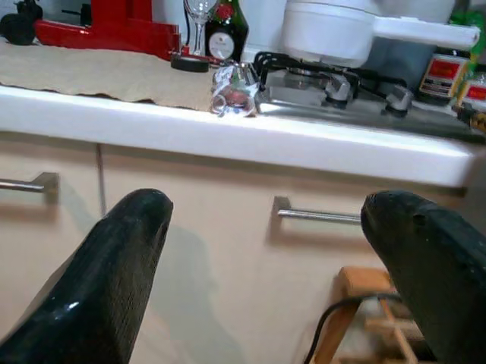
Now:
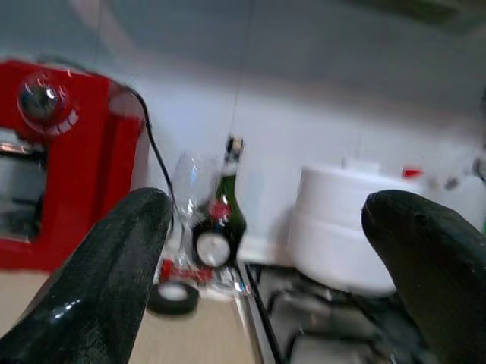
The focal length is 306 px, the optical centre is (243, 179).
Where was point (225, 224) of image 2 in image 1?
[229, 21]
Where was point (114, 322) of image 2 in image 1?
on the gripper
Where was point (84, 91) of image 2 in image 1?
out of view
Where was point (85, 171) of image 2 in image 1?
out of view
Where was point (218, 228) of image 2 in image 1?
[224, 27]
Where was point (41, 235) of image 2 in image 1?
[93, 20]
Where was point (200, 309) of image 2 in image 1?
[211, 70]
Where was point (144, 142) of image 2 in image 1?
out of view
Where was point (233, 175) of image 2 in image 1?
out of view
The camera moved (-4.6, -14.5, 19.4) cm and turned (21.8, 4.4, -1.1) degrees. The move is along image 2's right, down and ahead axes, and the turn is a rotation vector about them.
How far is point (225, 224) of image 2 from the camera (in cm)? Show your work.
In image 1: (229, 21)
Lens distortion: small
With the camera's turn undone = (229, 21) rotated by (-21.8, -4.4, 1.1) degrees = (210, 149)
Parallax in y = 149 - 224 = -75 px
Pixels from centre = 149 - 179 = -30 px
Depth = (focal length * move down - pixels from centre * move ahead) / parallax = (306 * (-14.5) - (-30) * 19.4) / (-75) = (-4437 - (-582)) / (-75) = -3855 / (-75) = 51.4 cm
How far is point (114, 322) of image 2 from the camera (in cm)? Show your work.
In image 1: it moves with the camera, so can't triangulate
Depth by eye: about 6.0 cm
